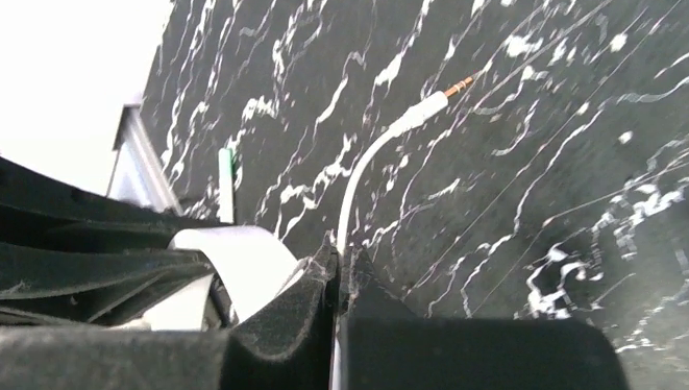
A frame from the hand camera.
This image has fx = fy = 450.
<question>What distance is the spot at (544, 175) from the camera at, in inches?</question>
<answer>~10.1 in</answer>
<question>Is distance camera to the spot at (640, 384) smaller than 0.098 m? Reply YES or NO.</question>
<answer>NO</answer>
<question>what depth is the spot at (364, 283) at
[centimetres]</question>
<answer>~10.3 cm</answer>
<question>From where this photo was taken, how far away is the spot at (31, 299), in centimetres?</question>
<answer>~19.6 cm</answer>
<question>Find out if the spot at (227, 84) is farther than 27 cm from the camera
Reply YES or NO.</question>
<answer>YES</answer>
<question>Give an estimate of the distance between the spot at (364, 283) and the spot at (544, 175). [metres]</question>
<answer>~0.191 m</answer>
